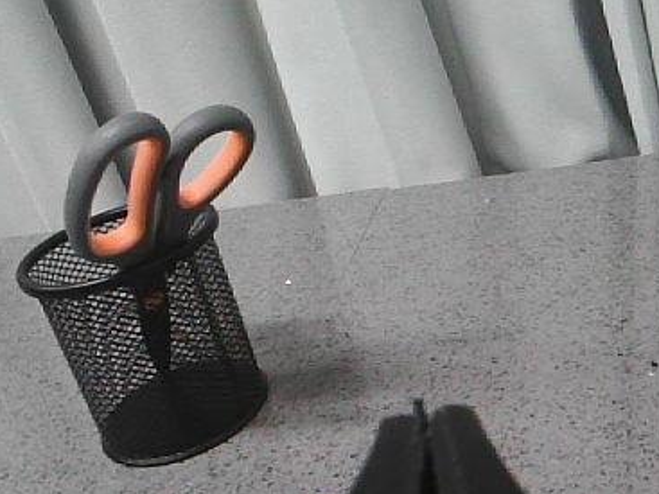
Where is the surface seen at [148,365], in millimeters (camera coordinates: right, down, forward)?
(-78, 52, 396)

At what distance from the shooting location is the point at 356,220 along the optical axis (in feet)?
2.006

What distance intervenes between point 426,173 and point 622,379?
0.291m

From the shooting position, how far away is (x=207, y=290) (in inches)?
15.74

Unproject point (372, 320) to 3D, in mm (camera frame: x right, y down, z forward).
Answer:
(24, 40, 481)

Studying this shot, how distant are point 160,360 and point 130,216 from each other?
7.3 cm

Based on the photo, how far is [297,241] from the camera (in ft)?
1.986

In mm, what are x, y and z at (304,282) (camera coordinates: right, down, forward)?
(-15, 22, 546)

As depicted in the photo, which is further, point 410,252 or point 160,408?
point 410,252

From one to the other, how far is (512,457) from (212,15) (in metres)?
0.417

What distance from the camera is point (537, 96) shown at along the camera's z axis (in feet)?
2.061

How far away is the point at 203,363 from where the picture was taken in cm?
40.8

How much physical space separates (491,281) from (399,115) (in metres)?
0.178

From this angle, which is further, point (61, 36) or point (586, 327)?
point (61, 36)

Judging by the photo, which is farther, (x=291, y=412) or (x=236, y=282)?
(x=236, y=282)

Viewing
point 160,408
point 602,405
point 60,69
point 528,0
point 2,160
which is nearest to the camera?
point 602,405

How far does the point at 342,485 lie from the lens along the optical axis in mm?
364

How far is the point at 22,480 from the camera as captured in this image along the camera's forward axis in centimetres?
43.4

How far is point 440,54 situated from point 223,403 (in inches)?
12.48

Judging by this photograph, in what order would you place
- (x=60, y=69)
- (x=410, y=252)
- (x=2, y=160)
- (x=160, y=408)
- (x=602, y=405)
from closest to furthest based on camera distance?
(x=602, y=405), (x=160, y=408), (x=410, y=252), (x=60, y=69), (x=2, y=160)

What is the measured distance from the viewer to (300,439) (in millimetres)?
401

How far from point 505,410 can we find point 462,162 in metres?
0.289

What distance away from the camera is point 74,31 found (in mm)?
696
